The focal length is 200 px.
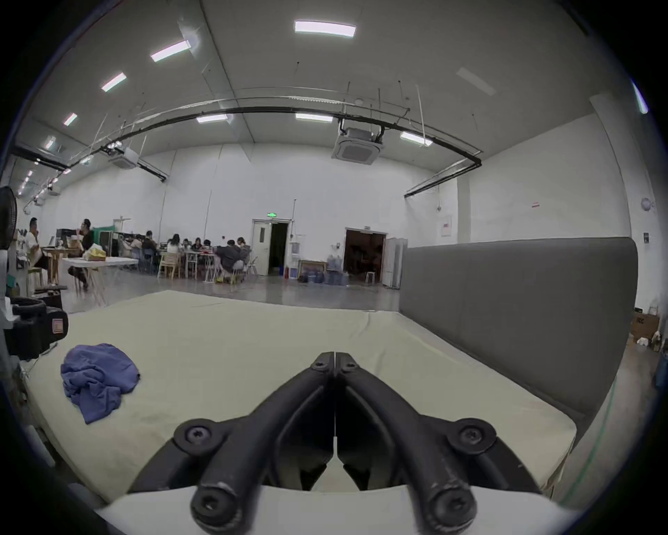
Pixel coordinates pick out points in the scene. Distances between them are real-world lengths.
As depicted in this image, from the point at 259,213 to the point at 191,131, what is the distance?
14.577 feet

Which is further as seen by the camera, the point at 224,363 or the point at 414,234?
the point at 414,234

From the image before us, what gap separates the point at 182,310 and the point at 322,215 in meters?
6.621

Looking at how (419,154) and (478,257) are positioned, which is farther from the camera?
(419,154)

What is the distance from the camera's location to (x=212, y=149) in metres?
6.224

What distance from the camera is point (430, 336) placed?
0.950 m

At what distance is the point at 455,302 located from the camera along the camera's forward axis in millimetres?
840

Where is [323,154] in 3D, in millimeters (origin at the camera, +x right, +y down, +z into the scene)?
(-417, -4450, 7010)

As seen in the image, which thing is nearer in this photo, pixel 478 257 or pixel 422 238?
pixel 478 257

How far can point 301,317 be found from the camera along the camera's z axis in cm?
116.8

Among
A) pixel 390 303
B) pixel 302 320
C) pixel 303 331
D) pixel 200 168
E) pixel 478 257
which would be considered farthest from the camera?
pixel 200 168

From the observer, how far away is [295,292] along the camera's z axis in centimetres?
473.4

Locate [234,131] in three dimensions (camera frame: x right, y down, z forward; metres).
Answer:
(-3.095, -4.211, 4.694)

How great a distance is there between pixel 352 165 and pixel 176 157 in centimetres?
774.3

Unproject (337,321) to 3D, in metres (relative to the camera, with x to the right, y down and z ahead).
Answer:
(0.020, 0.325, 1.165)

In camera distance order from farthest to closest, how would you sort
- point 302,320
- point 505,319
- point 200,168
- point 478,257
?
1. point 200,168
2. point 302,320
3. point 478,257
4. point 505,319

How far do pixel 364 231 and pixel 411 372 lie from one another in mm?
7123

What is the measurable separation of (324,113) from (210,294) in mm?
4167

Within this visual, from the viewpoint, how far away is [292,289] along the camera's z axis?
5008 millimetres

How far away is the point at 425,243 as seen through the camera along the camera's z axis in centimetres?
786.0

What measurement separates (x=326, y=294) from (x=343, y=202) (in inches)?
154.23

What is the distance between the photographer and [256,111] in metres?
2.898

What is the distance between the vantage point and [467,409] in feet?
1.193
